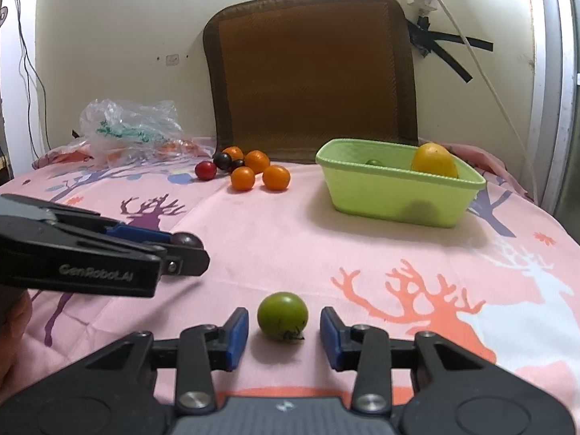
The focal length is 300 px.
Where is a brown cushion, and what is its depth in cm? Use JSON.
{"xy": [310, 71], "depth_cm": 46.3}
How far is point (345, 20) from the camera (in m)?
0.40
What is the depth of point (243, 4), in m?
0.43
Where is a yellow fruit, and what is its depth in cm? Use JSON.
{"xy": [434, 160], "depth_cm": 29.2}
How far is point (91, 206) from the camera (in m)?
0.33
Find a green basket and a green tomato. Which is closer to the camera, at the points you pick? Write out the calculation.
Green basket: pixel (398, 199), depth ≈ 25.5 cm
Green tomato: pixel (282, 316), depth ≈ 13.7 cm
Comparison: 13.7 < 25.5
Answer: green tomato
